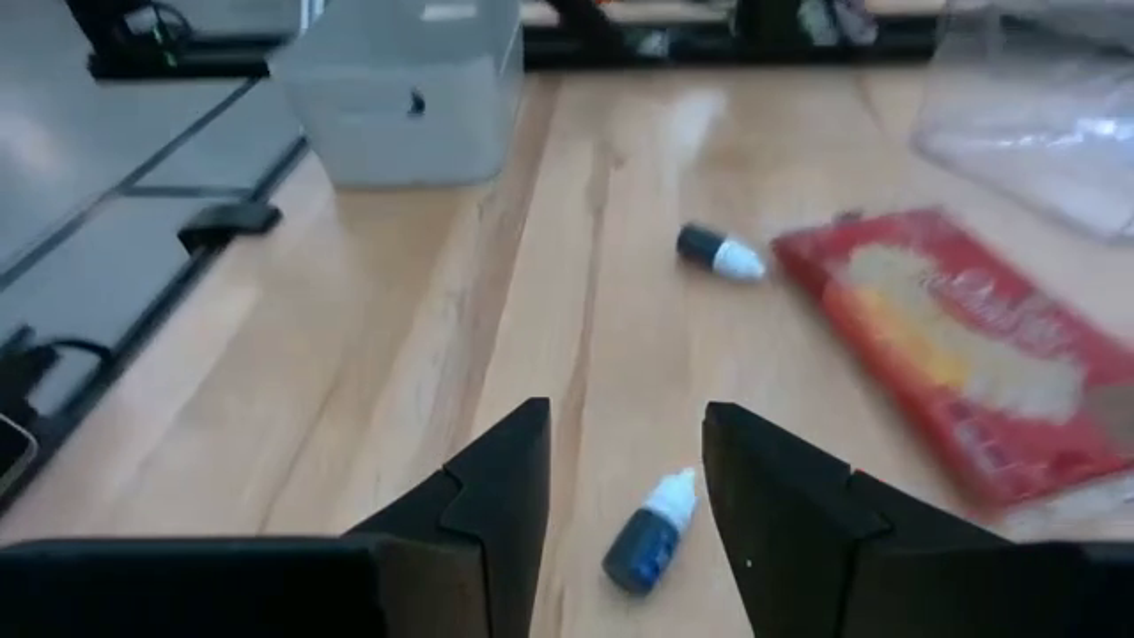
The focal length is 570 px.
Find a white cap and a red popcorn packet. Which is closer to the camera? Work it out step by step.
White cap: pixel (670, 502), depth ≈ 20.2 cm
Red popcorn packet: pixel (1005, 378), depth ≈ 22.8 cm
Comparison: 20.2 < 22.8
Closer to the camera: white cap
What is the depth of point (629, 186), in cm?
37.3
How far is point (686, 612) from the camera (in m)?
0.191
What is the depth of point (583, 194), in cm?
37.2
